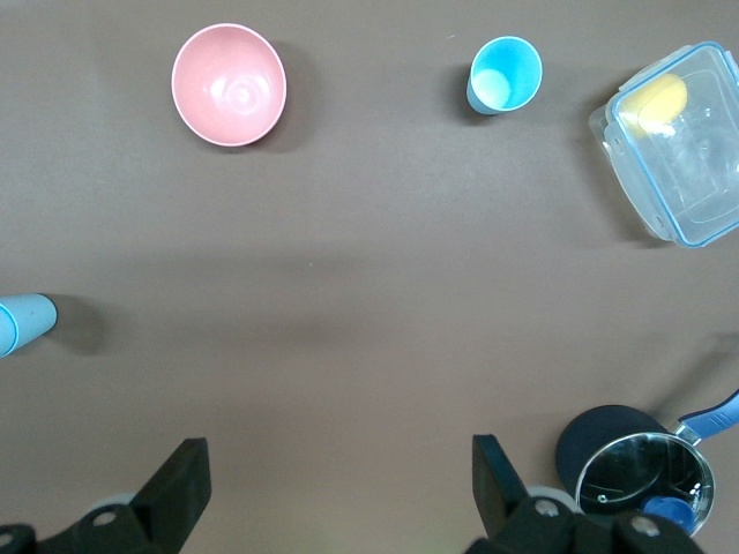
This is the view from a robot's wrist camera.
Taking 110 centimetres as the threshold, is the spot at <707, 95> beyond it from the camera?
No.

Quick one: how much further out is the spot at <446, 216> than the spot at <198, 459>? Roughly is fine. Write numbers in words.
Forty-five centimetres.

Compare the depth of the spot at <50, 498> and the spot at <245, 60>. Which is farther?
The spot at <50, 498>.

What is the distance between the spot at <446, 216> and the spot at <198, 459>, measured point to point? Roughly is fine. Write numbers in words.
Forty-nine centimetres.

